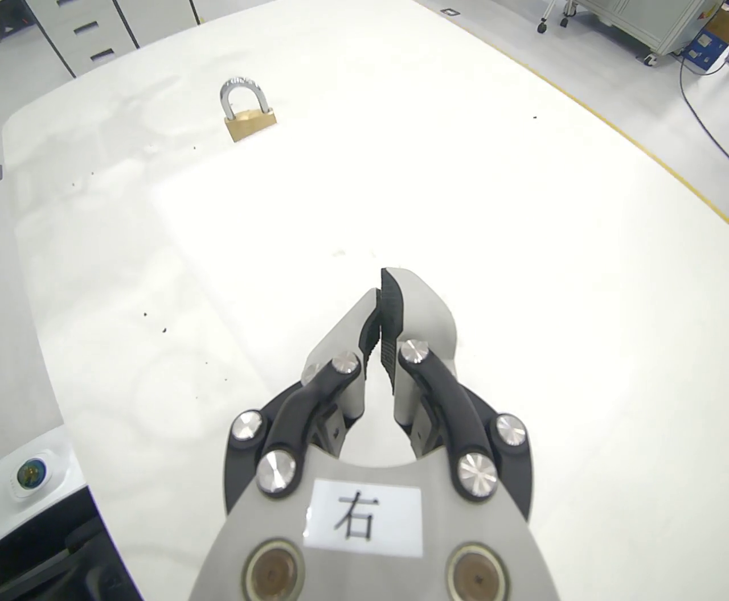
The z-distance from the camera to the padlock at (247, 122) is 243 millimeters.
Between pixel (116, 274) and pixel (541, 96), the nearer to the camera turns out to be pixel (116, 274).
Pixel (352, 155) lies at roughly 266 millimeters from the camera.
